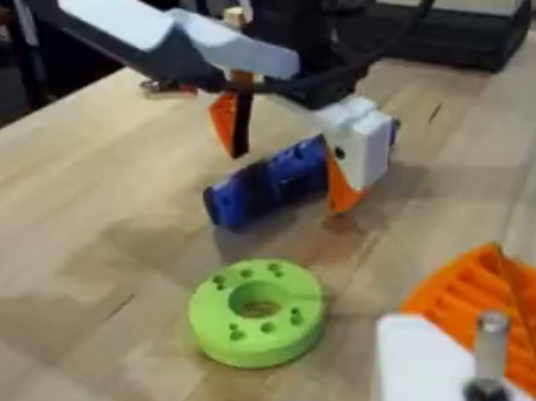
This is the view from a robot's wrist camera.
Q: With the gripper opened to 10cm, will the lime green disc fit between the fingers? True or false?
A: true
